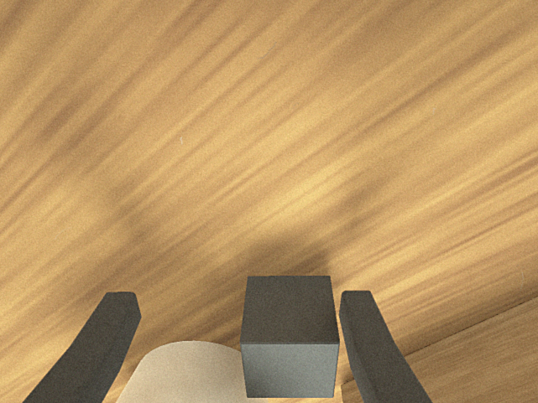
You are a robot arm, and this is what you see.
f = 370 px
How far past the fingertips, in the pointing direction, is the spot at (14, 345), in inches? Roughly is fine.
roughly 1 inch
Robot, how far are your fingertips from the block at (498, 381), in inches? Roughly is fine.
roughly 4 inches
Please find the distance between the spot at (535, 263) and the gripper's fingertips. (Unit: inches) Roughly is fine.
roughly 4 inches
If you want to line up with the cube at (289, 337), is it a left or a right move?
right
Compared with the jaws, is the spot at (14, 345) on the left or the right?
left
